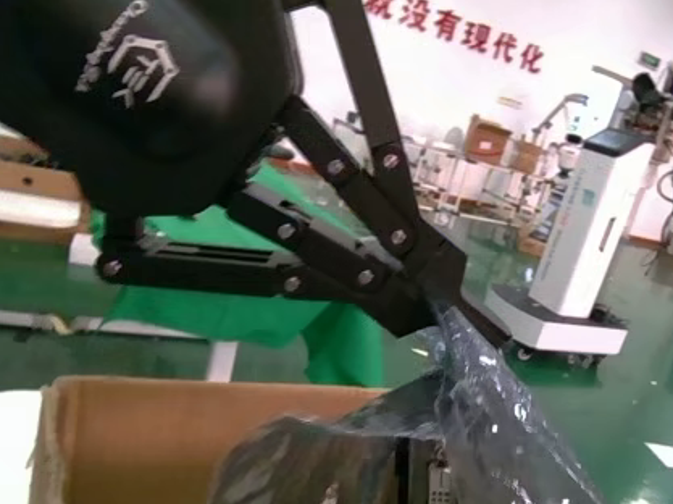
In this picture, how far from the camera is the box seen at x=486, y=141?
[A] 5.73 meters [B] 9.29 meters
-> A
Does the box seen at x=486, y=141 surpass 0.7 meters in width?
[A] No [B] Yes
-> A
